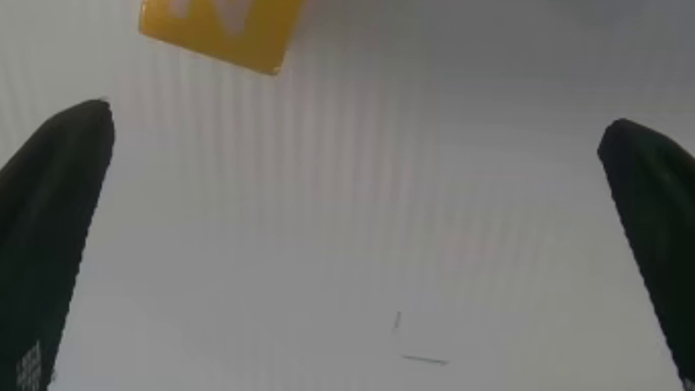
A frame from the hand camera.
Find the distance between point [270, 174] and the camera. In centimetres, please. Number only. 16.4
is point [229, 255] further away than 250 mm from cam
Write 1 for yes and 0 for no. 0
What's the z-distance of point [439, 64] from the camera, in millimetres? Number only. 146
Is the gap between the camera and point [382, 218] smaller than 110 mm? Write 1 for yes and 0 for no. 0
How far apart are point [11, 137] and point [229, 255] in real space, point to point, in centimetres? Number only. 6.4
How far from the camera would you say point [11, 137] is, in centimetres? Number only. 16.1
